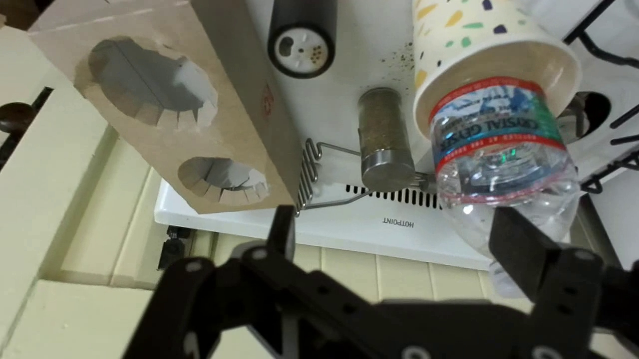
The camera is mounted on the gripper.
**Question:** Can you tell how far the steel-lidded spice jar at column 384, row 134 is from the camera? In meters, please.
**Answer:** Approximately 0.308 meters

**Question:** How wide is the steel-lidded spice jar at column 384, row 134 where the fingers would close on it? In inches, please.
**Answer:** Approximately 1.6 inches

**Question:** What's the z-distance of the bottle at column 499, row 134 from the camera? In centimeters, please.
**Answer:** Approximately 16.7 centimeters

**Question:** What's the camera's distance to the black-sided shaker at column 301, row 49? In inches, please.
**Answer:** Approximately 7.9 inches

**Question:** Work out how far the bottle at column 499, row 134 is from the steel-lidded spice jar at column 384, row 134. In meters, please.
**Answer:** Approximately 0.145 meters

